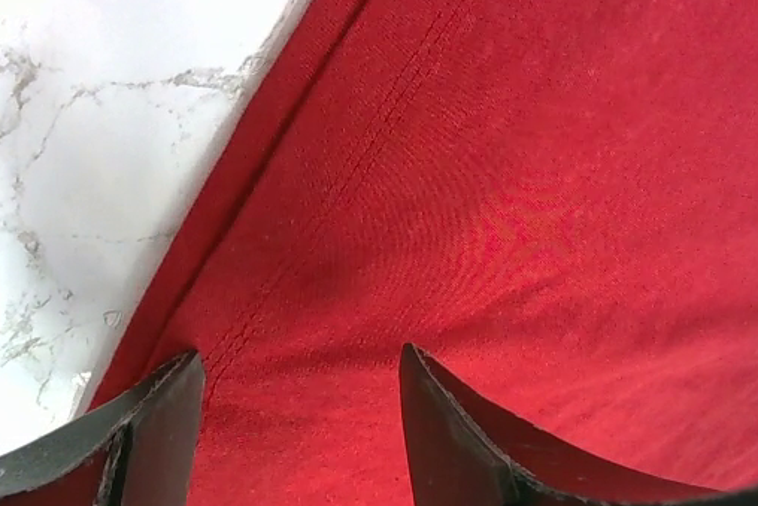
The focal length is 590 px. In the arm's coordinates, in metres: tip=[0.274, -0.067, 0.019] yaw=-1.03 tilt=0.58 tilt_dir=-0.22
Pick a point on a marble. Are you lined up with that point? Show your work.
Marble: at (33, 91)
Where the gripper would land: (278, 343)
Error right in the image ~ -0.049 m
Error up in the image ~ 0.069 m
Image right, in the arm's axes = (cos(yaw), sin(yaw)) = (cos(-1.03), sin(-1.03)) = (0.515, -0.857)
Image up, in the arm's axes = (-sin(yaw), cos(yaw)) = (0.857, 0.515)
Move = error right * image right + error up * image up = -0.049 * (0.515, -0.857) + 0.069 * (0.857, 0.515) = (0.034, 0.078) m
Goal = tip + move = (0.274, -0.067) + (0.034, 0.078) = (0.308, 0.011) m
Length of the move = sqrt(0.034**2 + 0.078**2) = 0.085 m
Lined up (within 0.02 m)? 0.085 >= 0.02, so no
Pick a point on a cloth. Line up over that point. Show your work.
Cloth: at (497, 158)
Where the gripper would land: (278, 343)
Error right in the image ~ 0.066 m
Error up in the image ~ 0.043 m
Image right, in the arm's axes = (cos(yaw), sin(yaw)) = (cos(-1.03), sin(-1.03)) = (0.515, -0.857)
Image up, in the arm's axes = (-sin(yaw), cos(yaw)) = (0.857, 0.515)
Move = error right * image right + error up * image up = 0.066 * (0.515, -0.857) + 0.043 * (0.857, 0.515) = (0.071, -0.034) m
Goal = tip + move = (0.274, -0.067) + (0.071, -0.034) = (0.345, -0.101) m
Length of the move = sqrt(0.071**2 + (-0.034)**2) = 0.079 m
Lined up before moving (within 0.02 m)? 0.079 >= 0.02, so no
